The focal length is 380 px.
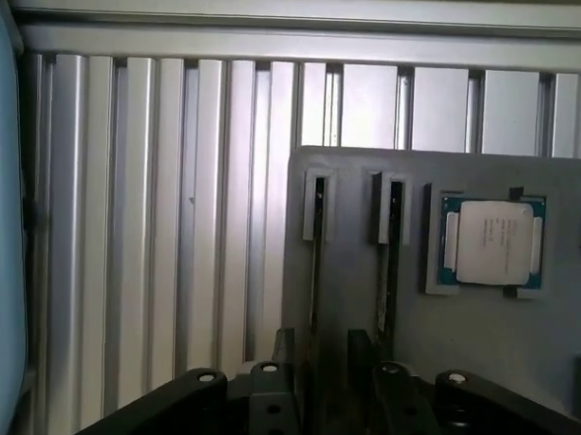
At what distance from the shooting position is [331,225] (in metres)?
0.180

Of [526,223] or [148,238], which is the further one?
[148,238]

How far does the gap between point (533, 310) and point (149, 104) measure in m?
0.239

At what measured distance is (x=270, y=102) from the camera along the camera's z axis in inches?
8.21

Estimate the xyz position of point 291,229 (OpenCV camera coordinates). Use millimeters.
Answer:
(1, 7, 203)

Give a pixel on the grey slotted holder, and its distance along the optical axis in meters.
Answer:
[351, 278], 0.200 meters

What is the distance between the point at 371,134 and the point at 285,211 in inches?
2.52

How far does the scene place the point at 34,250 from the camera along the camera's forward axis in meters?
0.208

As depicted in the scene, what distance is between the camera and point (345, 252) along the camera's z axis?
0.659ft

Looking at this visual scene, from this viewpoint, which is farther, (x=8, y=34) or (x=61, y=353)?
(x=61, y=353)

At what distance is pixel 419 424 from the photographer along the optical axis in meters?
0.077

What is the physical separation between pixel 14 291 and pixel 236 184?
12.0cm

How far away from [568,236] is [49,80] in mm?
300

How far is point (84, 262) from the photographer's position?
8.19 inches

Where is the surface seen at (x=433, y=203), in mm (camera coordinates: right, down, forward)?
(73, -7, 190)

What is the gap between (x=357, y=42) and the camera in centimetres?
20.7

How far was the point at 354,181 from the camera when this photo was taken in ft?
0.660
